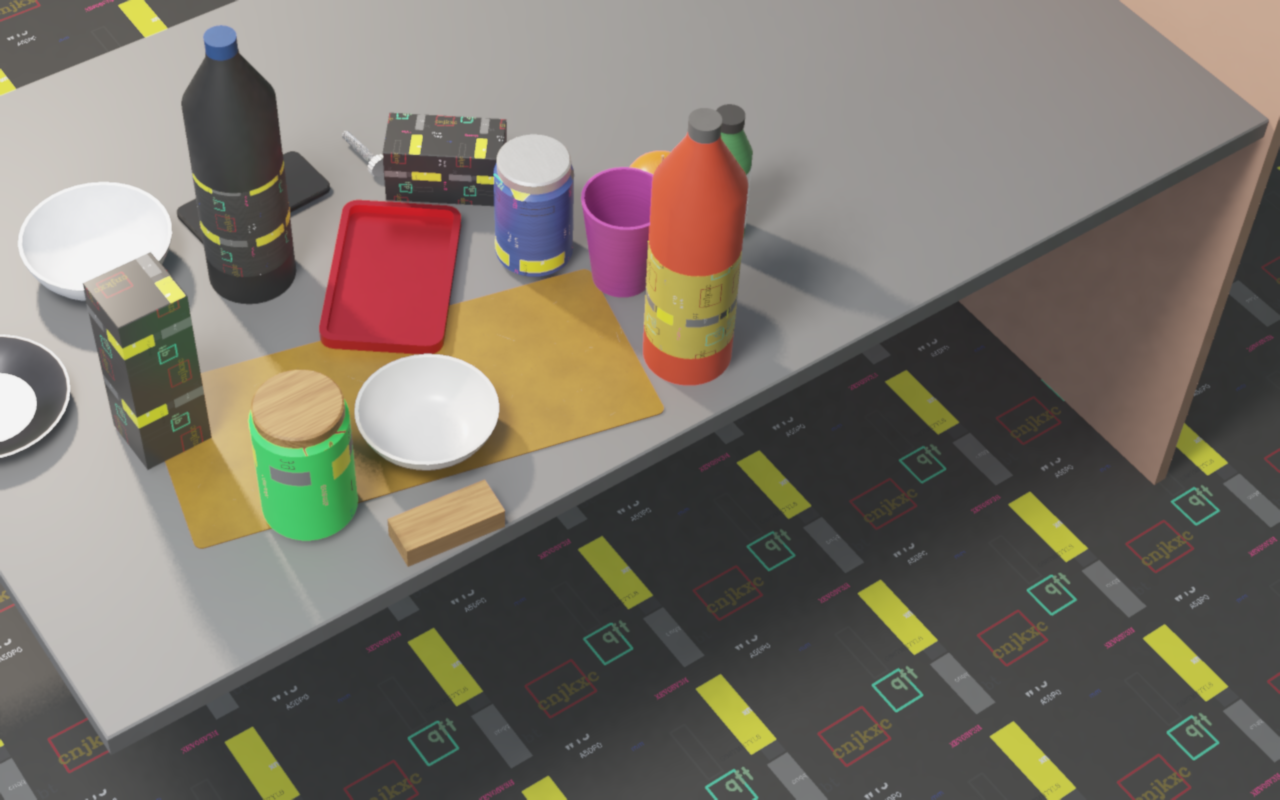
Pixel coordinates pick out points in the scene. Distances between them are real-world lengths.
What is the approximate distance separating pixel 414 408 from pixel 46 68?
1510 millimetres

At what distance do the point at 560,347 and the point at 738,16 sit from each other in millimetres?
545

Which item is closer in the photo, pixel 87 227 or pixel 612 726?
pixel 87 227

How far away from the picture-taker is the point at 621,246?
86.87 inches

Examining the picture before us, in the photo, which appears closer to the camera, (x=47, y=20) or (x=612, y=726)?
(x=612, y=726)

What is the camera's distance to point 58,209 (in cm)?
228.4

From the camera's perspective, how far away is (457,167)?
91.15 inches

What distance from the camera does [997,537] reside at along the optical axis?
2.906 metres

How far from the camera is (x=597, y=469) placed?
7.008ft

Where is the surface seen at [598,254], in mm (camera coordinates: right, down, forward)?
(-41, -144, 2233)

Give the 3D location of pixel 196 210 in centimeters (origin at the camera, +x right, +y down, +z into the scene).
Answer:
(-45.7, -19.5, 232.6)

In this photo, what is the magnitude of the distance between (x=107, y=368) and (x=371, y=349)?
272 millimetres

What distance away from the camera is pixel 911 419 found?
3.029 meters

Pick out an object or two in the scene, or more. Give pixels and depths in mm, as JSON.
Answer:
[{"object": "jar", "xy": [303, 455], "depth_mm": 1968}, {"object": "bowl", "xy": [426, 411], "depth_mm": 2166}]

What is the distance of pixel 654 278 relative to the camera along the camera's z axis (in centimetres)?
212.2

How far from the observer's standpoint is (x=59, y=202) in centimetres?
228.2

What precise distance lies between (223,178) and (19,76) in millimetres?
1417

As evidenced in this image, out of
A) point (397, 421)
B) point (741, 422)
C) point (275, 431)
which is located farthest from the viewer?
point (741, 422)
